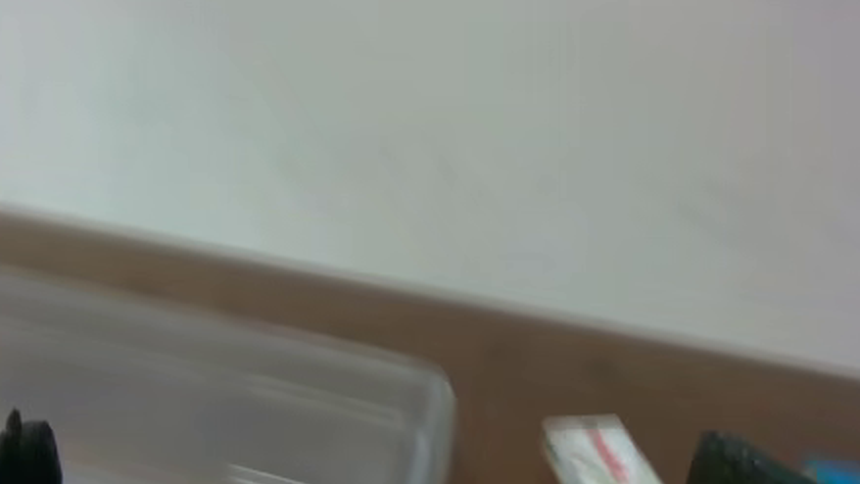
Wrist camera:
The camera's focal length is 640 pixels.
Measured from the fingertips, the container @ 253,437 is 289 millimeters away.
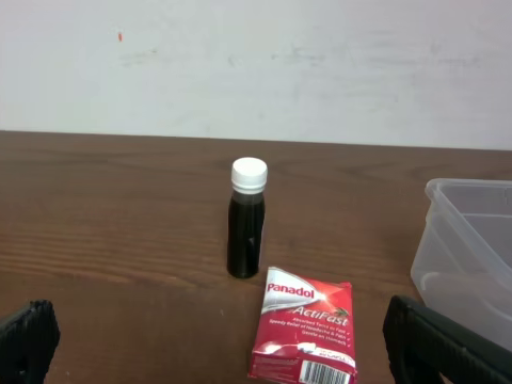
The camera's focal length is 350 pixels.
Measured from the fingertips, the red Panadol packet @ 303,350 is 167 millimeters away.
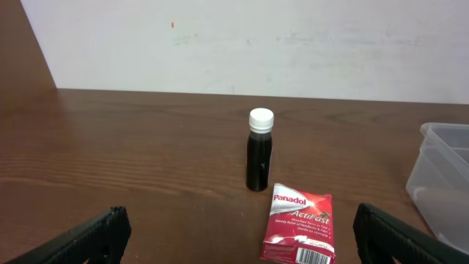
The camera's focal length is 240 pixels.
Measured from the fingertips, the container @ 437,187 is 294 millimeters away.
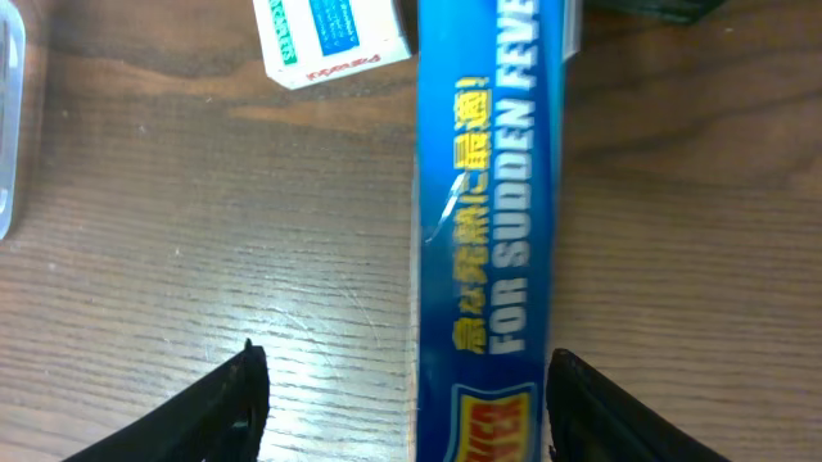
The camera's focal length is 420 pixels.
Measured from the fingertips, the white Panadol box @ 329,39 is 116 millimeters away.
